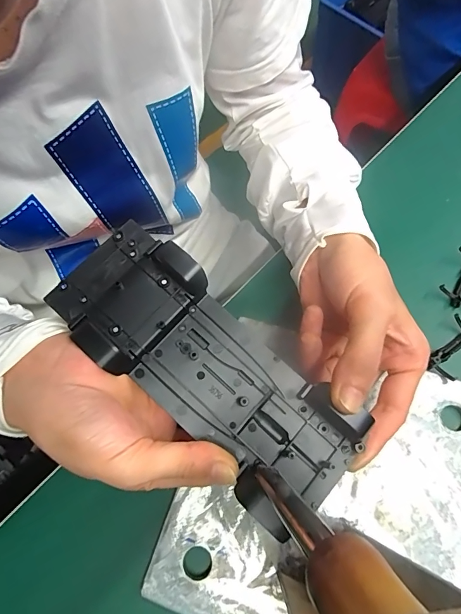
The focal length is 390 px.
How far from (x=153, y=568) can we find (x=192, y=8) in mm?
344

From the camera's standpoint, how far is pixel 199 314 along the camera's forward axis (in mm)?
237

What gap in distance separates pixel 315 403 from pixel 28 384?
0.157 metres

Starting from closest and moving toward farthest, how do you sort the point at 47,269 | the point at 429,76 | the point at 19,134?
the point at 19,134 < the point at 47,269 < the point at 429,76

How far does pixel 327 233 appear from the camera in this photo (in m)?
0.255

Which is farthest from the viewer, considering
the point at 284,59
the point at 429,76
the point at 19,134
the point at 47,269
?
the point at 429,76

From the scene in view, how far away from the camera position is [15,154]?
22.4 centimetres

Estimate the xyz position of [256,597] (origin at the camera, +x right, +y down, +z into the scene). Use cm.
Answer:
(1.6, 17.6, 23.5)

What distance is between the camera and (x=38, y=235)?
0.266 metres

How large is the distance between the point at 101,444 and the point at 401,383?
0.177 metres

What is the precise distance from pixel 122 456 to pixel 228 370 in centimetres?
7.4

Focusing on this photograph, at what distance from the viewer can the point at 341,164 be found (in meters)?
0.322

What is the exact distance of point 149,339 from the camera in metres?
0.226

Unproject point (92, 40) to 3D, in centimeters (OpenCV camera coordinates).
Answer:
(-7.4, -14.3, 20.8)

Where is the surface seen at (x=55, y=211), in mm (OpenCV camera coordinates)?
(-116, -63, 256)

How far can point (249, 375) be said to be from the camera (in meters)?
0.230

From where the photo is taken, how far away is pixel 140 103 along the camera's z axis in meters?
0.246

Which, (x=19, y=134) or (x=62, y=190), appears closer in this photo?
(x=19, y=134)

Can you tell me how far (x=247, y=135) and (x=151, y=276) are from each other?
21.9 centimetres

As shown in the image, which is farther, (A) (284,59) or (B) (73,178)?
(A) (284,59)

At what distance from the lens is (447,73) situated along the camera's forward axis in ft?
2.090

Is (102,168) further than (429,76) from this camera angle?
No

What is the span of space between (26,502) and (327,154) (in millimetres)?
351
